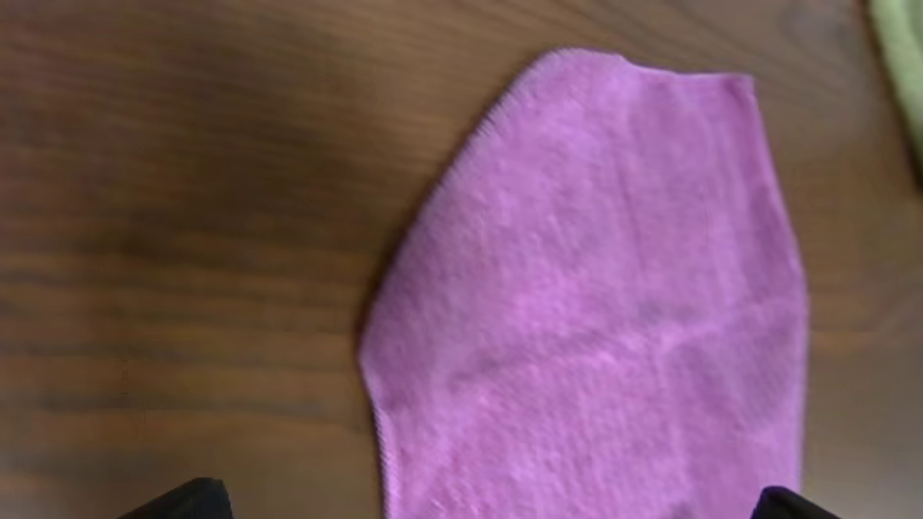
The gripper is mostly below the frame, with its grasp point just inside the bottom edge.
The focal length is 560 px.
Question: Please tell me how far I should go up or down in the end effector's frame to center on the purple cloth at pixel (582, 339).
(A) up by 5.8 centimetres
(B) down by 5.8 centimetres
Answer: B

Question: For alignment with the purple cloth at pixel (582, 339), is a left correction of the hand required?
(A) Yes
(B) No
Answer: B

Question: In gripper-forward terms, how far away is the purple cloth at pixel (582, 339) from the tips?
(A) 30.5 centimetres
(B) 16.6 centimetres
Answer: B

